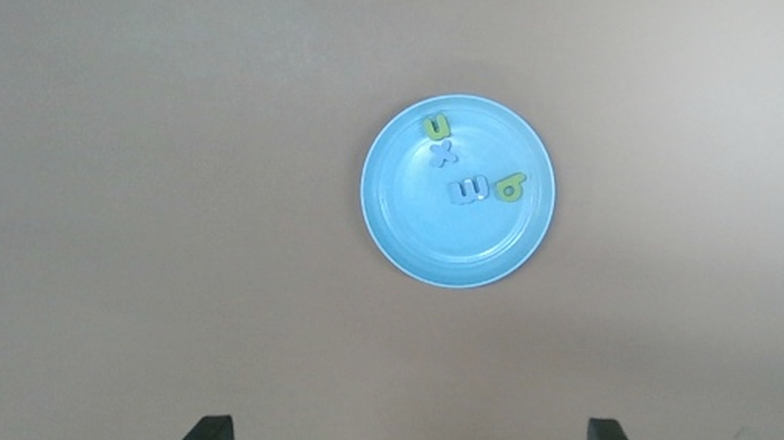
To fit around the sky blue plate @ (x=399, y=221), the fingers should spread 20.2 centimeters.
